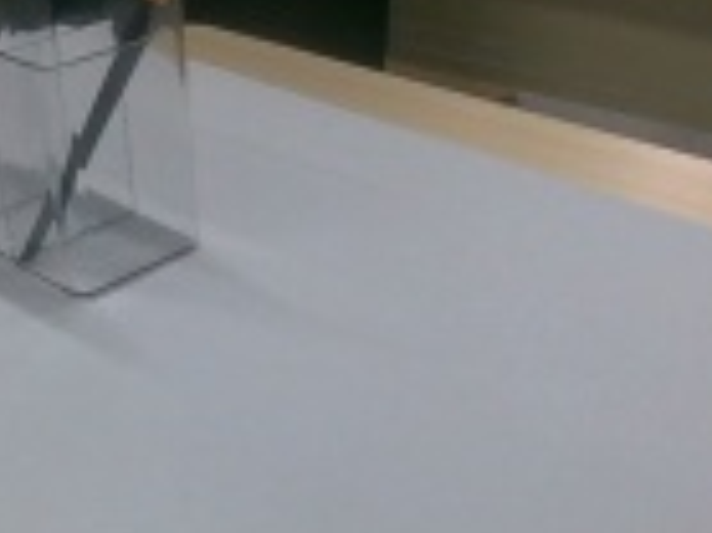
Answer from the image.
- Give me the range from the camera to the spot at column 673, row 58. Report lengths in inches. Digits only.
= 63
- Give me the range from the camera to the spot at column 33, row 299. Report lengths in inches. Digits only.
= 15
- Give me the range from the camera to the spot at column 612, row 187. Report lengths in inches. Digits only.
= 20
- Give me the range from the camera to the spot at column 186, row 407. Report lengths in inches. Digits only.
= 13
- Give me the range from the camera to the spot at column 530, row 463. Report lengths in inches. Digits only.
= 12
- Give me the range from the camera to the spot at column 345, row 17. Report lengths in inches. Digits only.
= 54
